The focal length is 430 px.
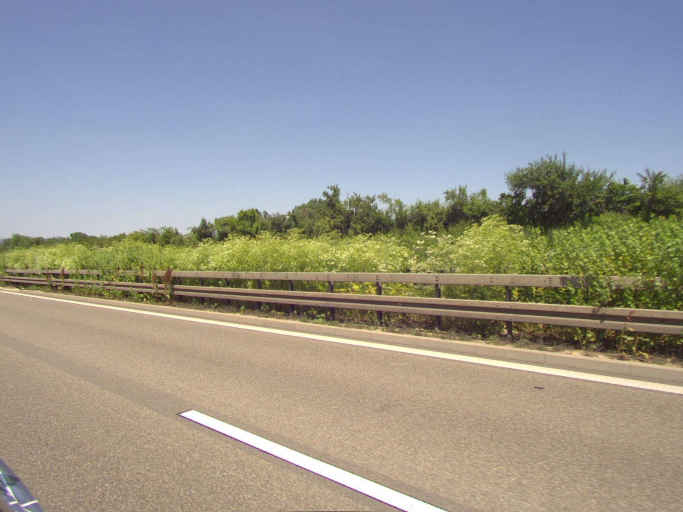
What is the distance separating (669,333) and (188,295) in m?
11.4

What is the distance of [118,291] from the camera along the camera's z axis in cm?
1578

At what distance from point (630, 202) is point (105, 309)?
30.7 meters

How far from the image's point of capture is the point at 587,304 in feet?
20.7

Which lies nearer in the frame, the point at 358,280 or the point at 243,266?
the point at 358,280

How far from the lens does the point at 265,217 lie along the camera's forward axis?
5148cm

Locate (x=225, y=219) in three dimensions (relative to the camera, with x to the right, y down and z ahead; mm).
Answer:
(-15283, -4670, 55700)

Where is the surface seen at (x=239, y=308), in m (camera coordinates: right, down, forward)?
(-2.74, 1.38, 11.38)

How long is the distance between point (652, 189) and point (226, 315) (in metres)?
27.6

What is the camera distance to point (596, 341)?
6361 millimetres

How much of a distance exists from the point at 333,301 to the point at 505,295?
3.50m

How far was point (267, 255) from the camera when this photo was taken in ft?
37.3

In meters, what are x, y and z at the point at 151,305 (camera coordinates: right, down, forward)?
(-6.25, 1.59, 13.86)

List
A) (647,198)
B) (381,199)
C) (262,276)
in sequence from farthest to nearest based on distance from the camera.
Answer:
(381,199) → (647,198) → (262,276)

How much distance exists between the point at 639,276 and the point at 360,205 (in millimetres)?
35536

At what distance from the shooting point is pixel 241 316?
428 inches

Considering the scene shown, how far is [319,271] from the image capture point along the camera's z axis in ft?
33.5

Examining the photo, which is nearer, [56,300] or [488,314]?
[488,314]

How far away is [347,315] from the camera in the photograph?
10.3 meters

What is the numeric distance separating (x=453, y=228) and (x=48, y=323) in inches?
1155

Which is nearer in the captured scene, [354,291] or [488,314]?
[488,314]

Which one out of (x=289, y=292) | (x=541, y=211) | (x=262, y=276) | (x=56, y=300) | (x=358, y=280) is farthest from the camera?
(x=541, y=211)

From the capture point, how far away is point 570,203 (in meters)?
29.1
